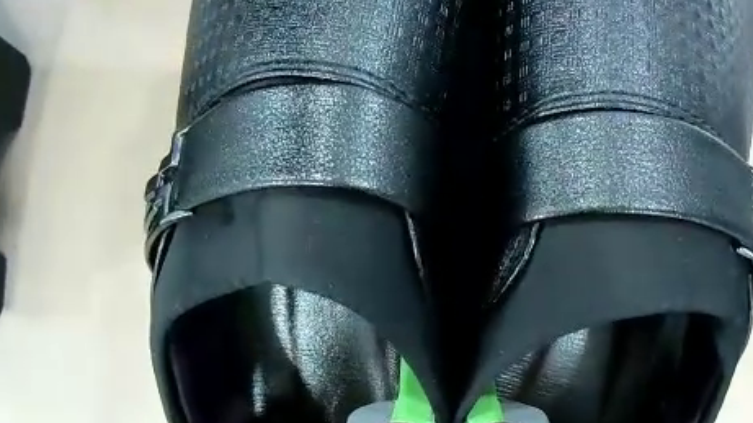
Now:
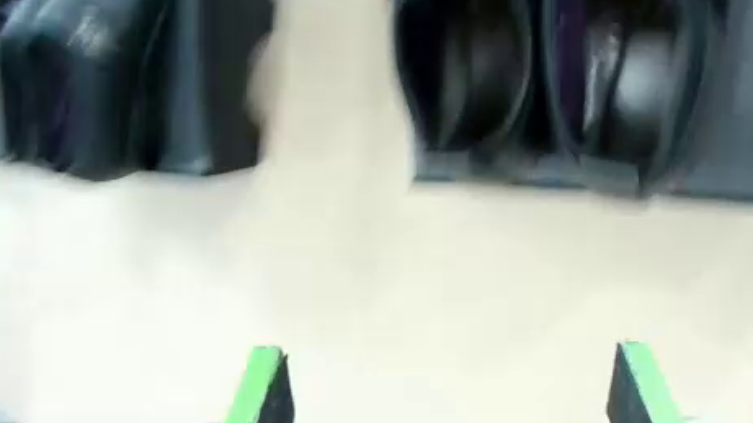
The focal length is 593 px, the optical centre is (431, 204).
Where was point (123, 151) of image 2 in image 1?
out of view
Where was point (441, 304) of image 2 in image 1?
out of view
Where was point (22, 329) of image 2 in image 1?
out of view
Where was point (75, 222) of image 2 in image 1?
out of view
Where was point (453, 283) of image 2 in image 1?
out of view
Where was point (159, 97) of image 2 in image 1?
out of view
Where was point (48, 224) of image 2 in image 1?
out of view
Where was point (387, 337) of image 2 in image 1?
out of view
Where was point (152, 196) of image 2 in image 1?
out of view
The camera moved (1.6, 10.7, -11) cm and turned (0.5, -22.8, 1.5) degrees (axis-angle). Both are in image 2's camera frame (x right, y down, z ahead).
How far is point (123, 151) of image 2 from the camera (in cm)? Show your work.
Match in image 1: out of view, so can't triangulate
Estimated depth ≈ 41.1 cm
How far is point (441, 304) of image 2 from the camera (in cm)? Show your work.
Match in image 1: out of view, so can't triangulate
Estimated depth ≈ 41.1 cm
